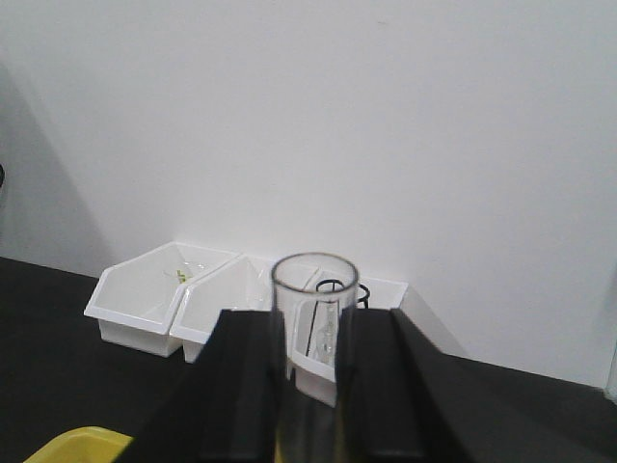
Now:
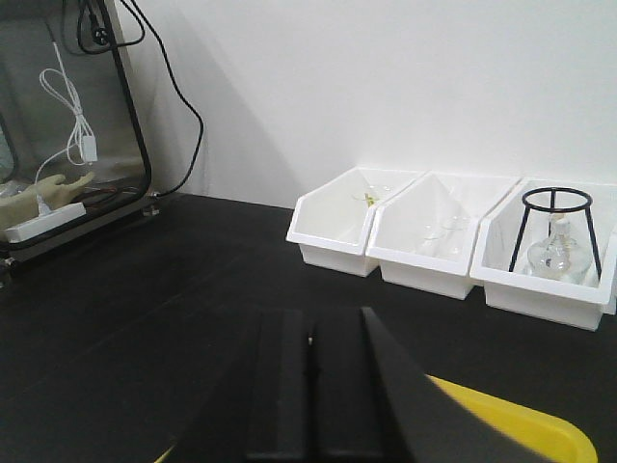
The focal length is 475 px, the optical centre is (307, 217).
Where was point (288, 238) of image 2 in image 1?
[86, 313]
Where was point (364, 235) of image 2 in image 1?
[171, 314]
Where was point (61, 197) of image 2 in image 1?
out of view
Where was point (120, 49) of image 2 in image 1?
out of view
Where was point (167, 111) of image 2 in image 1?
out of view
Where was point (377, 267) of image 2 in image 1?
[180, 348]
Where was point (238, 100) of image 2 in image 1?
[52, 157]
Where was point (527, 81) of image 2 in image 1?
[328, 187]
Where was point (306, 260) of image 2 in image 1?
[103, 337]
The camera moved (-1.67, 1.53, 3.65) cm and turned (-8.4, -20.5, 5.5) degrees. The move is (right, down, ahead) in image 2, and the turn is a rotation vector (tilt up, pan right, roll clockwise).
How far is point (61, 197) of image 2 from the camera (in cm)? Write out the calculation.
Same point in image 1: out of view, so can't triangulate
Depth by eye ≈ 107.8 cm
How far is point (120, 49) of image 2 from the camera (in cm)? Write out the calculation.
Same point in image 1: out of view, so can't triangulate
Depth by eye ≈ 109.6 cm
